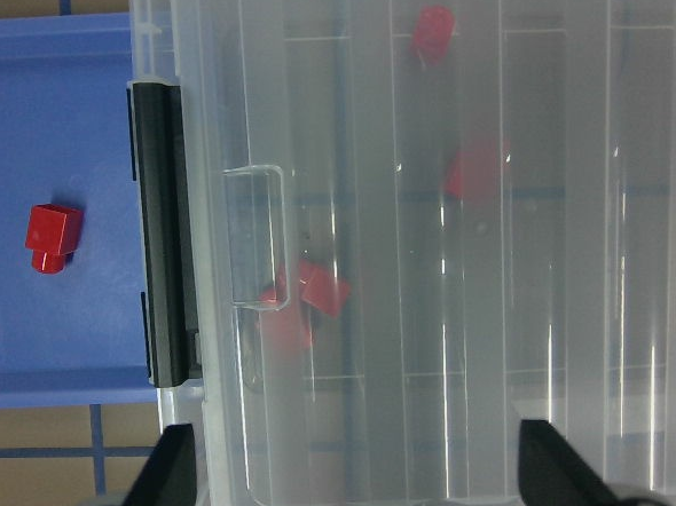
How far should you strafe to line up with the red block at 53,234 in cm?

left 23.7

What advance is still needed to bring the fingertips level with the red block at 53,234 in cm? Leave out the unit.

29.8

